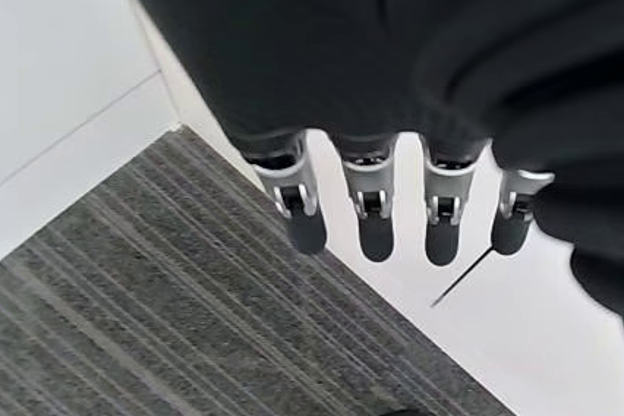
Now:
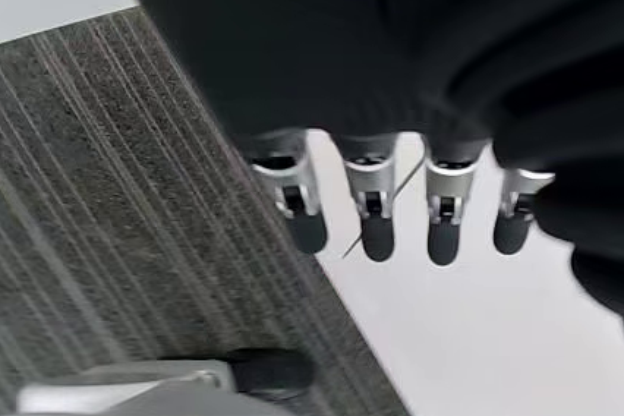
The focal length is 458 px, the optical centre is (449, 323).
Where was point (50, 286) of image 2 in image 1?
out of view
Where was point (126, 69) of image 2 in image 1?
[174, 198]
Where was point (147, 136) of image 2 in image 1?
[213, 254]
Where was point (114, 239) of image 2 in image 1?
[218, 359]
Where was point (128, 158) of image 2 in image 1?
[204, 281]
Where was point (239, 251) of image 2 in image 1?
[328, 330]
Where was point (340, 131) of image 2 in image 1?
on the gripper
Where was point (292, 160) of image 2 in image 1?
on the gripper
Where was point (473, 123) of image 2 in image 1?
on the gripper
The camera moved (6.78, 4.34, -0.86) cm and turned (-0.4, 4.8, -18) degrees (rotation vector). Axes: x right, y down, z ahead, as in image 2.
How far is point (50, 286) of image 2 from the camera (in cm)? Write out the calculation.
In image 1: out of view, so can't triangulate
Depth: about 52.8 cm
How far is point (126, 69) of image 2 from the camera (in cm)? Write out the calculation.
In image 1: (174, 198)
Lens distortion: small
Without the rotation = (174, 198) rotated by (0.4, -4.8, 18) degrees = (176, 99)
Disparity in x = 176 - 126 = 50 px
Pixels from centre = 176 - 449 = -273 px
Depth = (focal length * move right - pixels from centre * move ahead) / disparity = (458 * 6.78 - (-273) * (-0.86)) / 50 = (3105.24 - 234.78) / 50 = 2870.46 / 50 = 57.4 cm
